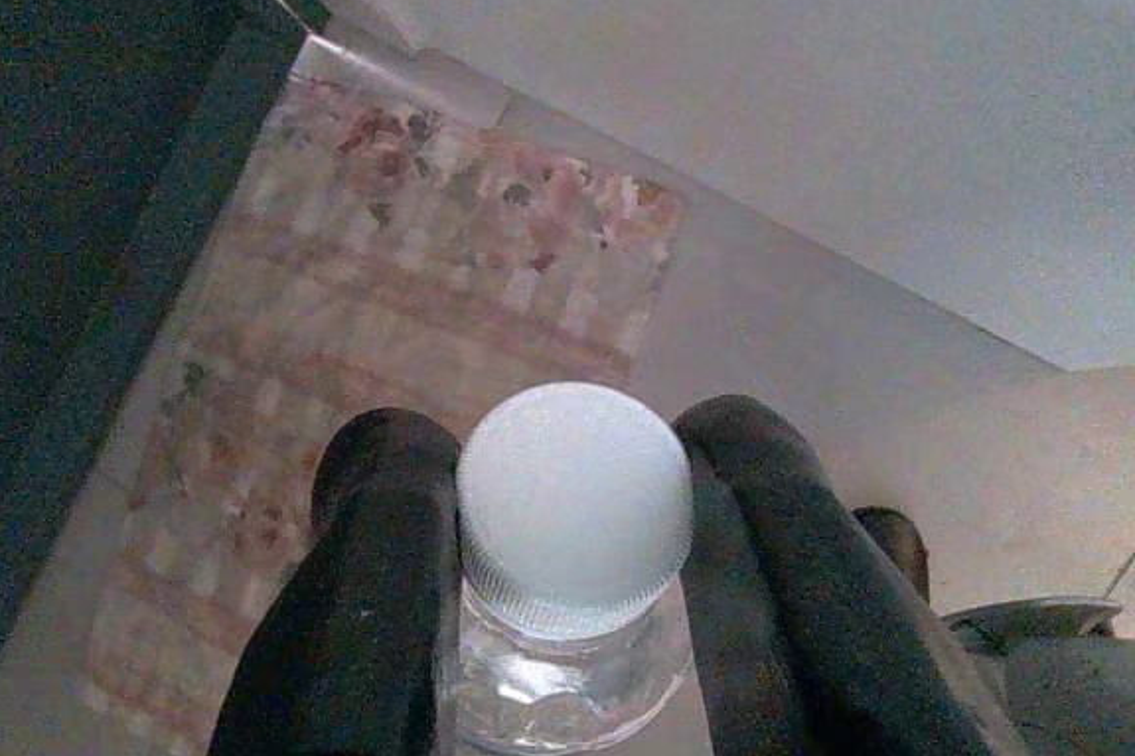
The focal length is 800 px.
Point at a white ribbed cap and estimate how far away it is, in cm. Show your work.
Pixel: (571, 478)
Endpoints: (566, 383), (586, 636)
Apparent size = sqrt((586 - 566)^2 + (636 - 383)^2) = 254 px
Physical size: about 2.9 cm
Depth = focal length * physical size / apparent size = 800 * 2.9 / 254 = 9.1 cm
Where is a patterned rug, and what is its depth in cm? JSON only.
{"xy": [417, 261], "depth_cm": 71.2}
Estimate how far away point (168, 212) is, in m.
0.732
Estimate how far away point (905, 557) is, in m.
0.597
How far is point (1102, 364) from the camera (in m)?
0.553
